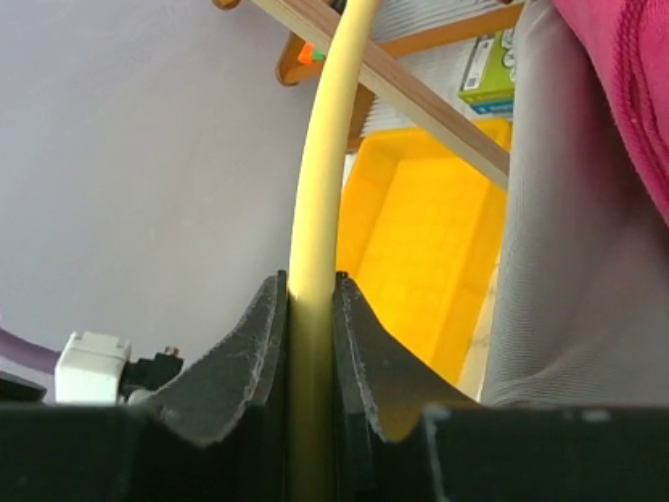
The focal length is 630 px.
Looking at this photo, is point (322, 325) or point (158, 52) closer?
point (322, 325)

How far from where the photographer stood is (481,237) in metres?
0.658

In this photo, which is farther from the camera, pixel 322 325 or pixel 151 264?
pixel 151 264

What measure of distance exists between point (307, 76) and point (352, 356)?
80.2 centimetres

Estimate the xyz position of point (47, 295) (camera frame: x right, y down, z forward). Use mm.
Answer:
(-373, 57, 809)

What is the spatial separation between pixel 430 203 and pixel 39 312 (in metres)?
0.522

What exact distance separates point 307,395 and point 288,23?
10.15 inches

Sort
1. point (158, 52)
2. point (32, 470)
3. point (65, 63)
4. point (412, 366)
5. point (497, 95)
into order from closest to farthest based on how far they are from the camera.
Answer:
point (32, 470), point (412, 366), point (497, 95), point (65, 63), point (158, 52)

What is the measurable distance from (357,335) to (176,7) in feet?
2.884

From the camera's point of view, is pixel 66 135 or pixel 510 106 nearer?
pixel 510 106

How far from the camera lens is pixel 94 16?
80.9 centimetres

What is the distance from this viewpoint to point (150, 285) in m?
0.889

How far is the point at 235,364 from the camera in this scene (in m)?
0.094

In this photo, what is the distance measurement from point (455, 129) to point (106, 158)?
587 millimetres

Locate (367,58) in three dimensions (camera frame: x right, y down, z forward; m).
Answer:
(0.019, -0.109, 0.349)

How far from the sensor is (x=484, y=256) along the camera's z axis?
0.665 metres

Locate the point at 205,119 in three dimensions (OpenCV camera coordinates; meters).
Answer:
(-0.192, -0.194, 0.914)

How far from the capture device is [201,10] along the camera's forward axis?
2.932ft

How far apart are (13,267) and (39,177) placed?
0.118m

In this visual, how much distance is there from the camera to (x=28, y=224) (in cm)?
78.7

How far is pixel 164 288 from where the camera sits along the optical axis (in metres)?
0.902

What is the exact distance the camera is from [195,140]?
2.975ft

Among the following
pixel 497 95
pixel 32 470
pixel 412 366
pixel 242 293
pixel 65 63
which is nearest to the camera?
pixel 32 470
